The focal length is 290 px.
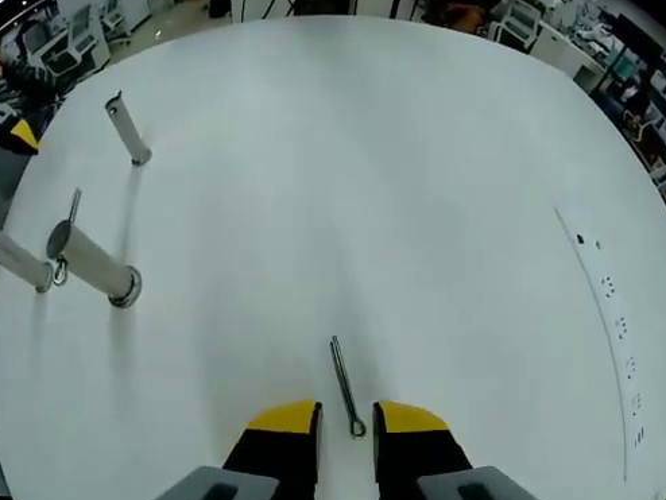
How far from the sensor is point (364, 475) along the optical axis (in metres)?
0.107

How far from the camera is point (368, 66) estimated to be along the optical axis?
0.898ft

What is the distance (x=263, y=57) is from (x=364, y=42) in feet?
0.462

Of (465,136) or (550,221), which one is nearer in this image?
(550,221)

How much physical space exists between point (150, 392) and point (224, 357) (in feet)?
0.163

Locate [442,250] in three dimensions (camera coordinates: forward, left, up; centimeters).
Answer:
(16.9, -6.8, 0.1)

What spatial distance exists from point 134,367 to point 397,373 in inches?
5.68

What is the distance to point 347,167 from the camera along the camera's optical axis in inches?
7.59

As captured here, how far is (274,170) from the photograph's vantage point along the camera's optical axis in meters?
0.187

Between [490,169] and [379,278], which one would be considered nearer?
[379,278]

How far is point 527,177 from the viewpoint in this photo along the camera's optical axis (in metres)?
0.217

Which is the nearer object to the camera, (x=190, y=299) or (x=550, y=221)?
(x=190, y=299)

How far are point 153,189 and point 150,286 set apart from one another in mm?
77

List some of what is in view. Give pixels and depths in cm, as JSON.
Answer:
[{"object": "table", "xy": [422, 190], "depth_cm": 19.0}, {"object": "loose cotter pin", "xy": [344, 382], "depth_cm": 12.9}]

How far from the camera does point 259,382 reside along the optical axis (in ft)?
0.413

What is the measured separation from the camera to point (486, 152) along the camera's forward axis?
0.222 meters

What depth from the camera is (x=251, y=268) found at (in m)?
0.153

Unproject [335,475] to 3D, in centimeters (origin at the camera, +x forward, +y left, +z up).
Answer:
(10.7, -0.1, -10.8)
